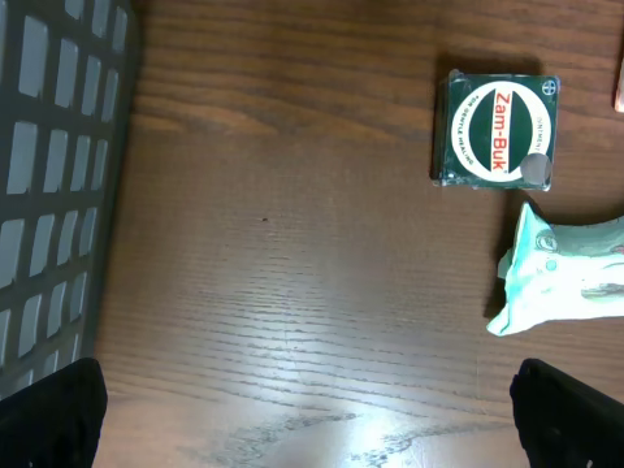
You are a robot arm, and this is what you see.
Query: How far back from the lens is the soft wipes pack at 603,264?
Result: 0.228 m
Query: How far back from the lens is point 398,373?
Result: 0.279 m
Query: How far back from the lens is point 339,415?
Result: 0.283 m
